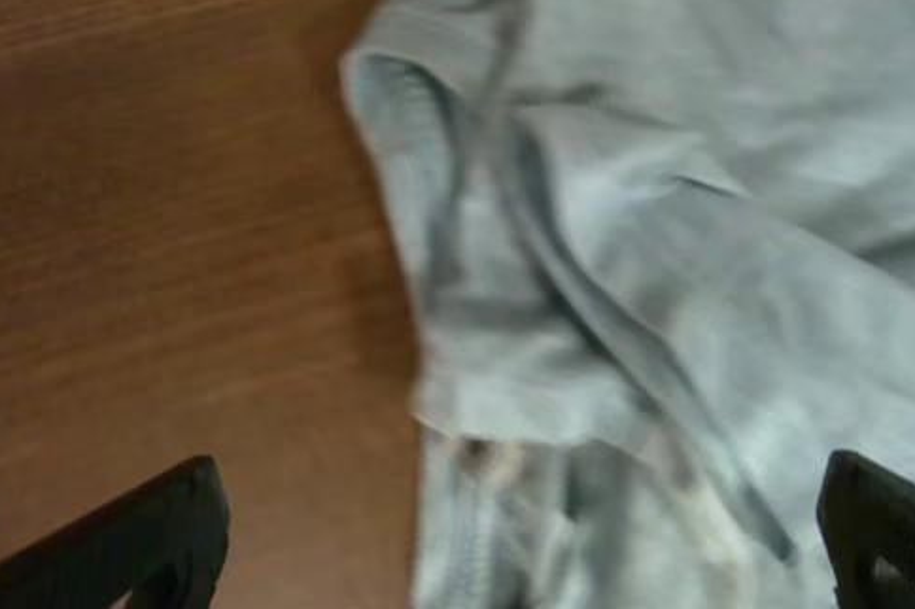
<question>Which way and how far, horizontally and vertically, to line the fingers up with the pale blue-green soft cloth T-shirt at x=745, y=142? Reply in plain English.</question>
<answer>Go 6.3 centimetres right and 2.8 centimetres up.</answer>
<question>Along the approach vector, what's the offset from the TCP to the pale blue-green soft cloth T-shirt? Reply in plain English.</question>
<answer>10.1 centimetres more.</answer>
